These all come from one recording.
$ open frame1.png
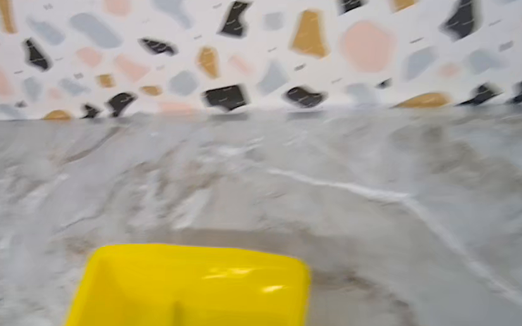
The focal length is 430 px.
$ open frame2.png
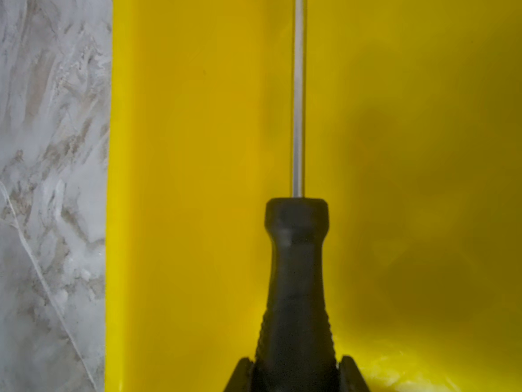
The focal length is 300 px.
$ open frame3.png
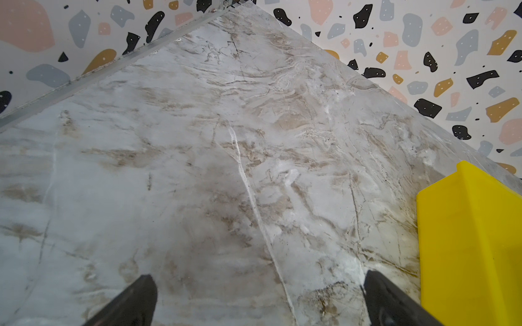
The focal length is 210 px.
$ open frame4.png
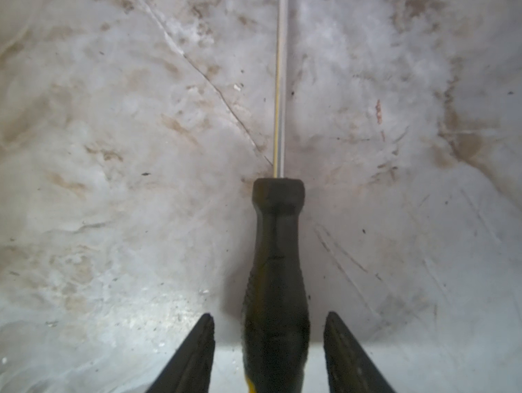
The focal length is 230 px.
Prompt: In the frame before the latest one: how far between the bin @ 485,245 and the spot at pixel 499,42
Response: 40.6 centimeters or so.

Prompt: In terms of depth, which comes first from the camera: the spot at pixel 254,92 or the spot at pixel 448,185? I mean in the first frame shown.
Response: The spot at pixel 448,185, by the look of it.

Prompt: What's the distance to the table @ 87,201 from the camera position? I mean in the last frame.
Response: About 10.5 centimeters from the camera.

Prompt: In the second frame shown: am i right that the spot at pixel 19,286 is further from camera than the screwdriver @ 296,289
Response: yes

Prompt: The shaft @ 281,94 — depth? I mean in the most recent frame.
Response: The shaft @ 281,94 sits about 9.9 centimeters away.

